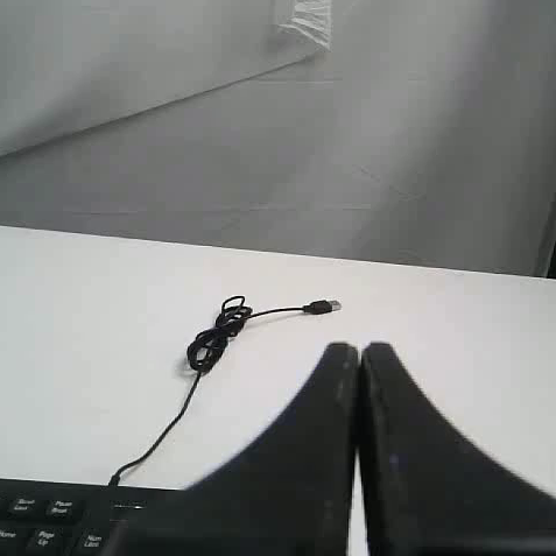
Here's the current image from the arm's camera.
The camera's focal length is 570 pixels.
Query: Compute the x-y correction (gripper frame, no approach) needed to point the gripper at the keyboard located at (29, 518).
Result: Move 16.8 centimetres left and 16.1 centimetres down.
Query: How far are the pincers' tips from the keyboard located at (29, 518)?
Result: About 26.9 centimetres from the keyboard located at (29, 518).
